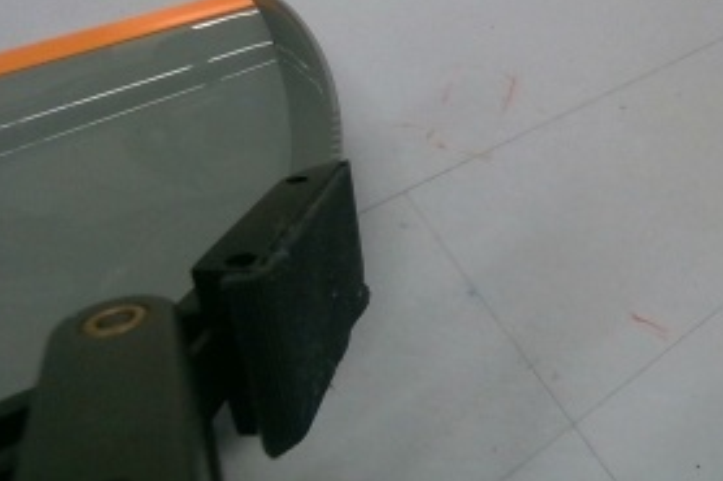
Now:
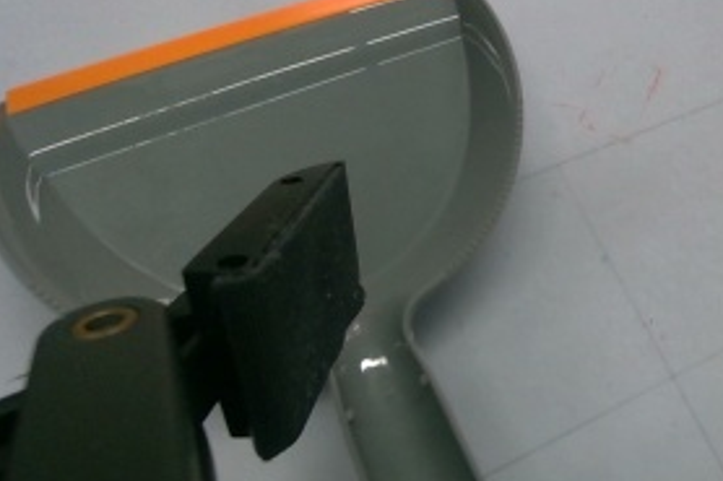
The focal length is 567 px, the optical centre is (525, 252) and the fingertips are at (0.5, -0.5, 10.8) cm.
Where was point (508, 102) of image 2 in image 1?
[328, 127]
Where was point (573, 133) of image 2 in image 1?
[420, 155]
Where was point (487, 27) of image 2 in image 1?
[303, 48]
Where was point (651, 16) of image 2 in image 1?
[498, 26]
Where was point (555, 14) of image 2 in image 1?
[388, 30]
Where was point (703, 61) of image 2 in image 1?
[561, 65]
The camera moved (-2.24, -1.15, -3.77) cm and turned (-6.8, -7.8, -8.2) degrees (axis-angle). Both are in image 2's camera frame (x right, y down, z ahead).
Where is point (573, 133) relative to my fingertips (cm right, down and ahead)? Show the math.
Same point in image 1: (420, 155)
Lens distortion: small
With the camera's turn undone = (420, 155) rotated by (6.8, 7.8, 8.2) degrees = (516, 77)
Parallax in x = 516 - 573 = -57 px
Pixels from centre = 516 - 525 = -9 px
Depth = (focal length * move right - pixels from centre * move ahead) / parallax = (567 * (-2.24) - (-9) * (-3.77)) / (-57) = (-1270.08 - 33.93) / (-57) = -1304.01 / (-57) = 22.9 cm
Right of the camera = (x - centre x) * depth / focal length = (573 - 525) * 22.9 / 567 = 1.9 cm
Down from the camera = (y - centre y) * depth / focal length = (133 - 252) * 22.9 / 567 = -4.8 cm
Offset = (right, down, depth) - fingertips = (1.9, -4.8, 22.9) - (0.5, -0.5, 10.8) = (1.4, -4.3, 12.1) cm
Would the fingertips close on that exact spot? no
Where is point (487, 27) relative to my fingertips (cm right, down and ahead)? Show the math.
Same point in image 1: (303, 48)
Lens distortion: small
With the camera's turn undone = (303, 48) rotated by (6.8, 7.8, 8.2) degrees = (415, -47)
Parallax in y = -47 - 27 = -74 px
Pixels from centre = -47 - 252 = -299 px
Depth = (focal length * move down - pixels from centre * move ahead) / parallax = (567 * (-1.15) - (-299) * (-3.77)) / (-74) = (-652.05 - 1127.23) / (-74) = -1779.28 / (-74) = 24.0 cm
Right of the camera = (x - centre x) * depth / focal length = (487 - 525) * 24.0 / 567 = -1.6 cm
Down from the camera = (y - centre y) * depth / focal length = (27 - 252) * 24.0 / 567 = -9.5 cm
Offset = (right, down, depth) - fingertips = (-1.6, -9.5, 24.0) - (0.5, -0.5, 10.8) = (-2.1, -9.0, 13.2) cm
Would the fingertips close on that exact spot? no
